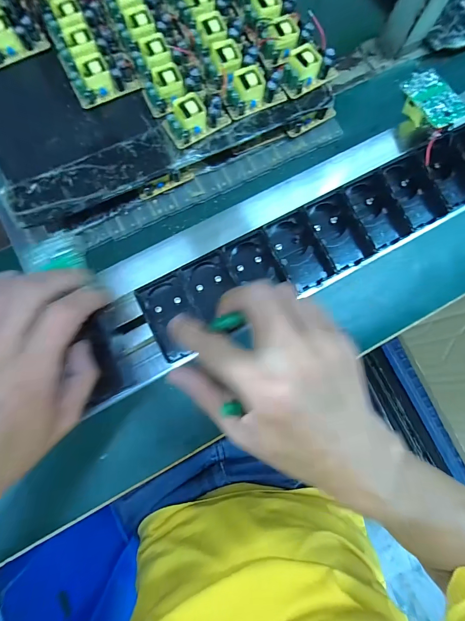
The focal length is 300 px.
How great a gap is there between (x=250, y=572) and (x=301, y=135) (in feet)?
1.604

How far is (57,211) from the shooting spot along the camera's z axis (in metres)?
0.300

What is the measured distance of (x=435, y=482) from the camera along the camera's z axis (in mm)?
239

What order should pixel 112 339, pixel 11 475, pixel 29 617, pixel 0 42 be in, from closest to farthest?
pixel 11 475
pixel 112 339
pixel 0 42
pixel 29 617

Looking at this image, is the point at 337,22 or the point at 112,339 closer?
the point at 112,339

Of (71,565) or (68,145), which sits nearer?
(68,145)

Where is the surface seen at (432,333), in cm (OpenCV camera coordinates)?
(33.6, 3.8, 50.4)

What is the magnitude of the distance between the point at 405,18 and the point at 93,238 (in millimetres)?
442

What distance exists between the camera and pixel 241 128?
12.62 inches

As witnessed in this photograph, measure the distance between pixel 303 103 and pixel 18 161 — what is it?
30.5 centimetres

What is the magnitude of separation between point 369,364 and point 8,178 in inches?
30.85

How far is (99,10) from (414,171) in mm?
365

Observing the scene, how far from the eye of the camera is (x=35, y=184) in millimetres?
303

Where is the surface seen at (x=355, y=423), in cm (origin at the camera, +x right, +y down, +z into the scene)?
(7.7, 7.1, 18.9)

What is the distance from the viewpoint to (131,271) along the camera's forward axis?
0.278 meters

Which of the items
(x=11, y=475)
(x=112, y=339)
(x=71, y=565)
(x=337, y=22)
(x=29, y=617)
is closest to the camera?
(x=11, y=475)

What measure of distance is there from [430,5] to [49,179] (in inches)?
17.88

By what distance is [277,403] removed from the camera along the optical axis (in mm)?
163

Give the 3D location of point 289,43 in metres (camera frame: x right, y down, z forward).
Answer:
(0.061, -0.283, 0.320)

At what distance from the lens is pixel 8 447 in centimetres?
18.4

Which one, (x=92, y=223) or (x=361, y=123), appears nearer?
(x=92, y=223)

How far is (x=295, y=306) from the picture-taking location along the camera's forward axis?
7.56 inches

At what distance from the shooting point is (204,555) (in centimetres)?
35.6
